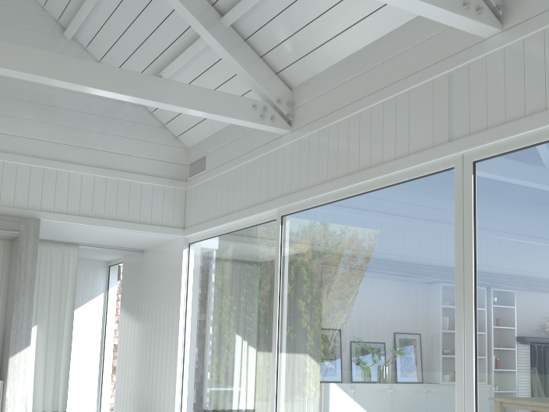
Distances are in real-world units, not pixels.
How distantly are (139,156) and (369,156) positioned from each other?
3.51 meters

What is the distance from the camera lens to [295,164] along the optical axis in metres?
5.98

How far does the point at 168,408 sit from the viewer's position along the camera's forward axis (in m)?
7.69

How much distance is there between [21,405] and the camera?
21.7 ft

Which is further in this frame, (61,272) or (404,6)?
(61,272)

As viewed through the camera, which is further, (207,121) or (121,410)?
(121,410)

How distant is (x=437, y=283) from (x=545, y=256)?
2.65 ft

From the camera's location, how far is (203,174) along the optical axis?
763 cm

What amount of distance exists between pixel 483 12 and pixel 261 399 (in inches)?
147

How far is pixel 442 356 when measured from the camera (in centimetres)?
422

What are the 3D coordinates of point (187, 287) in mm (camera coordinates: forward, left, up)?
(7818, 1002, -940)

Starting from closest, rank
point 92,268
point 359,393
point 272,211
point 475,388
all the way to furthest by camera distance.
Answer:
point 475,388
point 359,393
point 272,211
point 92,268

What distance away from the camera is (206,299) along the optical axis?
7340 mm

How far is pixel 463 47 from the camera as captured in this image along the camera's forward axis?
14.5 ft

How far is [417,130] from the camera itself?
15.4 ft

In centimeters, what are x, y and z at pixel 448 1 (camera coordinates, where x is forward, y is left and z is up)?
(395, -97, 114)

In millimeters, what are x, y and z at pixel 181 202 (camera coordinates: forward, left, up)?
(7973, 1088, 34)

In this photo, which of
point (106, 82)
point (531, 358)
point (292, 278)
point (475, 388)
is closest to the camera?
point (531, 358)

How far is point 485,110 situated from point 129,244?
218 inches

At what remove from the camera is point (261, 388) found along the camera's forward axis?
6117mm

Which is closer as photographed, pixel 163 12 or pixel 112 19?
pixel 163 12

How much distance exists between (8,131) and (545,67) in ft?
17.5

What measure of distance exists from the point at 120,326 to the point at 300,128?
15.9 ft
